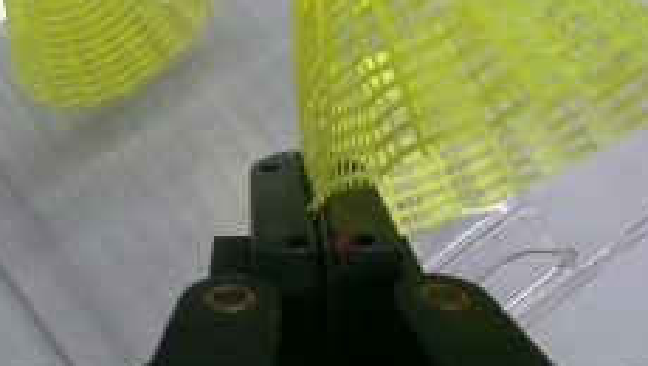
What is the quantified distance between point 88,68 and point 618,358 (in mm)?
223

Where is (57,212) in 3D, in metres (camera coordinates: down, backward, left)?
(0.009, -0.190, 0.086)

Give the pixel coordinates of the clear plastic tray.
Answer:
(97, 229)

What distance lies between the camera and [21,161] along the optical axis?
18.8 cm

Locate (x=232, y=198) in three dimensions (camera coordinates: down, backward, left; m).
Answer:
(0.005, -0.206, 0.031)

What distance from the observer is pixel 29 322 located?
0.605 feet

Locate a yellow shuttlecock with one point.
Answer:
(477, 60)

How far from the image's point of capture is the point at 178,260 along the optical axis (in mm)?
199

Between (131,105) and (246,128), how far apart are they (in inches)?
1.53

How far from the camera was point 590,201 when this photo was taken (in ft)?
0.807

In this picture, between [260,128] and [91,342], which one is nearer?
[91,342]

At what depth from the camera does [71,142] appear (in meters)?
0.193

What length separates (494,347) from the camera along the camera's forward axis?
7.0 cm

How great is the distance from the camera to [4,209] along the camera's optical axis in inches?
7.29

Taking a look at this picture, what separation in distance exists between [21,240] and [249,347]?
0.482 ft

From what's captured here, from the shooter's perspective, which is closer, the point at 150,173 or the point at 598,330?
the point at 150,173

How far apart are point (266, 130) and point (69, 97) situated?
0.065m

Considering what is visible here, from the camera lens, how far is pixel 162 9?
0.195m

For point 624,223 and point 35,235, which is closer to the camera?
point 35,235
